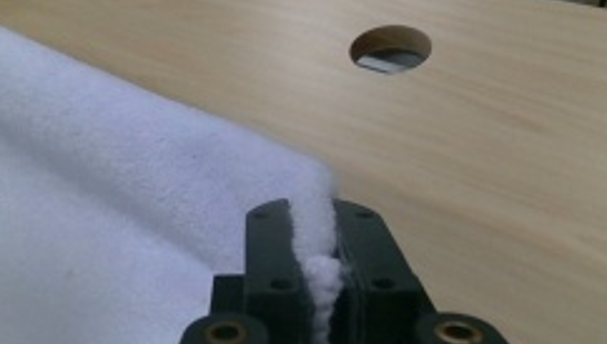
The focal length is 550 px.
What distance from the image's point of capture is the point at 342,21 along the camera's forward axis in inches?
14.80

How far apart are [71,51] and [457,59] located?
0.275 meters

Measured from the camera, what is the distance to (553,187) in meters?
0.260

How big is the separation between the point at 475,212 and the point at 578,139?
0.223 feet

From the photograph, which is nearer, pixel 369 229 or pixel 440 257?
pixel 369 229

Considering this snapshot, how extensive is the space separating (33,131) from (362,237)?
135 mm

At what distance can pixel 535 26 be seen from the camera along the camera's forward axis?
343mm

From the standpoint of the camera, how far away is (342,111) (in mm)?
314

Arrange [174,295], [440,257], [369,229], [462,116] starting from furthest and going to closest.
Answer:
1. [462,116]
2. [440,257]
3. [174,295]
4. [369,229]

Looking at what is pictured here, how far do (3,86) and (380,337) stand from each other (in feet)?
0.552

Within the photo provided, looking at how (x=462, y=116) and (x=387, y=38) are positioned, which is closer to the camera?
(x=462, y=116)

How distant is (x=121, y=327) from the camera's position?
0.512ft

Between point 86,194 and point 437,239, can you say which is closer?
point 86,194

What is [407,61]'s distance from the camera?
35.1cm

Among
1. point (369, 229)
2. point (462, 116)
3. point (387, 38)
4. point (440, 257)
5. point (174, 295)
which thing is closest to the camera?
point (369, 229)

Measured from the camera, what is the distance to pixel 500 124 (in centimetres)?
29.1

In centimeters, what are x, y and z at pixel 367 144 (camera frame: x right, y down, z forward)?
(3.3, -1.4, 29.4)

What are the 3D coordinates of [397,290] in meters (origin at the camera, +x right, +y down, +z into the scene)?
(0.013, 0.017, 0.078)

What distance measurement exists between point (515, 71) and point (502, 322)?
15.8 centimetres

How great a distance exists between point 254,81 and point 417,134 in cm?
11.0

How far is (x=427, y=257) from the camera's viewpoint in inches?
9.53

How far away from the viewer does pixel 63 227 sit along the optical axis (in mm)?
171

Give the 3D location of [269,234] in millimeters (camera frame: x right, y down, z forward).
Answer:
(-6, 11, 93)
